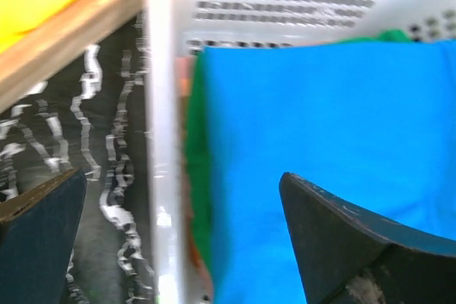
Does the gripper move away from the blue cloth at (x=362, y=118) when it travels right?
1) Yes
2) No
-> 2)
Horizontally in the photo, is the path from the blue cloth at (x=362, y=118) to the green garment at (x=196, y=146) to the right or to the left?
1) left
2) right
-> 1)
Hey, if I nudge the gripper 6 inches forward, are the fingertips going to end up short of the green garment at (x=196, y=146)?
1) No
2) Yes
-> 1)
